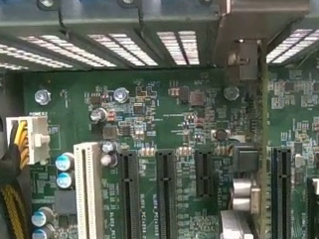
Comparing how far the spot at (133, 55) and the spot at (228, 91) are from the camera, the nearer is the spot at (133, 55).
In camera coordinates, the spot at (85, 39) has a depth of 130 millimeters.
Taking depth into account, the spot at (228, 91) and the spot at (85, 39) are 99 millimeters apart.
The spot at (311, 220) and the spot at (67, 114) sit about 144 millimeters from each other.
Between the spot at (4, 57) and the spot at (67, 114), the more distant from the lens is the spot at (67, 114).
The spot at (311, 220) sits 199 millimeters from the camera.
